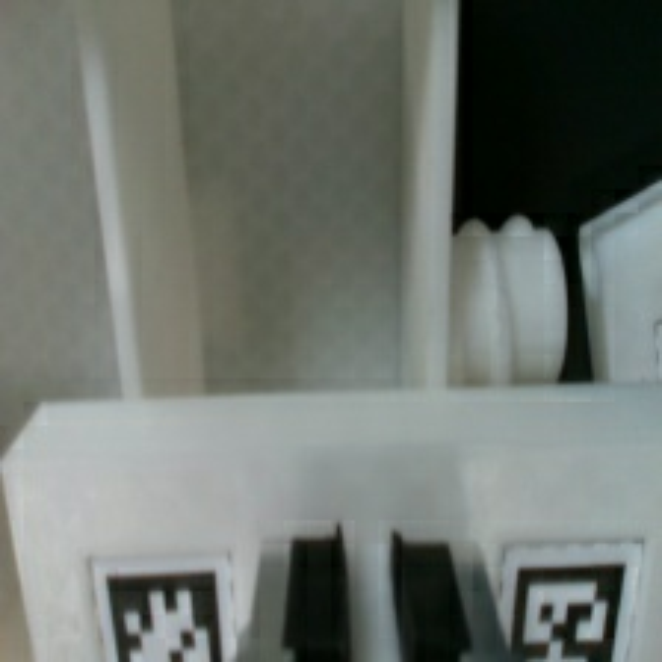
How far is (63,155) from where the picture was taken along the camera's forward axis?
0.407 ft

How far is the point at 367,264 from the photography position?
0.425ft

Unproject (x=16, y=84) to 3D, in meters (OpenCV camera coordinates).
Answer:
(-0.083, -0.035, 0.121)

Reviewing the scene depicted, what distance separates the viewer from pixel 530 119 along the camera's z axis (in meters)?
0.123

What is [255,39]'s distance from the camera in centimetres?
11.8

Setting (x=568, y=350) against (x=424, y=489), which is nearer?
(x=424, y=489)

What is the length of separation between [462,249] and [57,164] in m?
0.105

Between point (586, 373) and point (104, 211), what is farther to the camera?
point (586, 373)

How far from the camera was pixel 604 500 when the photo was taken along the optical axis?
6.9 cm

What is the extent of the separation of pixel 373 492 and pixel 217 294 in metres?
0.076

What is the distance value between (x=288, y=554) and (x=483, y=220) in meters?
0.083

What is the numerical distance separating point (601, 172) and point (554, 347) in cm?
4.8

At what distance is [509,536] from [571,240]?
7.6cm

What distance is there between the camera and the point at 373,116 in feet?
0.399

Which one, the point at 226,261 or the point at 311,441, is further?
the point at 226,261

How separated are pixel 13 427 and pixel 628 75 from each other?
0.589ft

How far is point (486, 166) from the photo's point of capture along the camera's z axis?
125 millimetres

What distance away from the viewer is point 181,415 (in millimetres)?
73

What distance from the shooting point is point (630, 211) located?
122 mm

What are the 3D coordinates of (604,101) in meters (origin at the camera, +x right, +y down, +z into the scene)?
(0.070, -0.033, 0.121)

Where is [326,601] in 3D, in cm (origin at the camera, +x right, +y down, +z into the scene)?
(-0.1, 2.1, 6.3)
